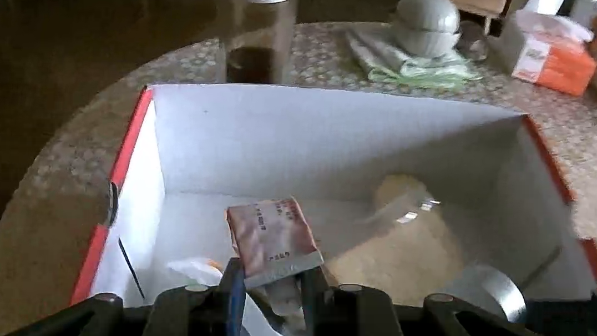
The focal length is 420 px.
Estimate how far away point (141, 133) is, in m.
0.249
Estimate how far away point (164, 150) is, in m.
0.303
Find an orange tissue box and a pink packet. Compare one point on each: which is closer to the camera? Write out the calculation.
Orange tissue box: at (542, 50), depth: about 47.3 cm
Pink packet: at (271, 234), depth: about 15.3 cm
Comparison: 15.3 < 47.3
Closer to the camera: pink packet
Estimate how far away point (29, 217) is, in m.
0.314
